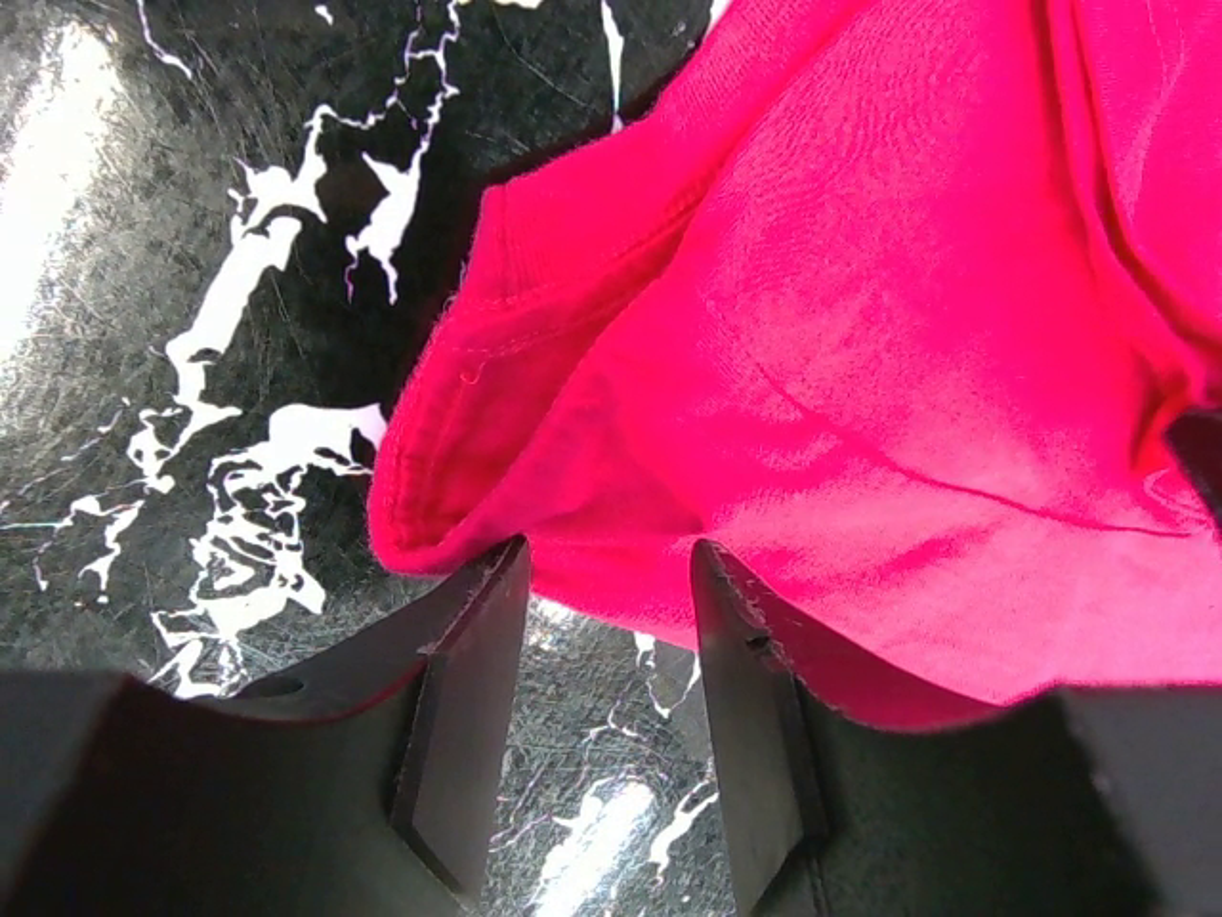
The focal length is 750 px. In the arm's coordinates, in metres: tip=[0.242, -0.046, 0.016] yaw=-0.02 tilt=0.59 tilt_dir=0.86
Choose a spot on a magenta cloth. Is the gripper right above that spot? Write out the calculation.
Magenta cloth: pixel (867, 319)
Where the gripper would land: (595, 551)
Error right in the image ≈ 0.061 m
Error up in the image ≈ 0.043 m
Image right, in the arm's axes = (cos(yaw), sin(yaw)) = (cos(-0.02), sin(-0.02)) = (1.000, -0.020)
Image up, in the arm's axes = (-sin(yaw), cos(yaw)) = (0.020, 1.000)
Move = error right · image right + error up · image up = 0.061 · (1.000, -0.020) + 0.043 · (0.020, 1.000) = (0.062, 0.042) m
Target = tip + move = (0.242, -0.046) + (0.062, 0.042) = (0.304, -0.004) m
Length of the move = √(0.062² + 0.042²) = 0.075 m
Lined up (within 0.02 m)? 0.075 ≥ 0.02, so no
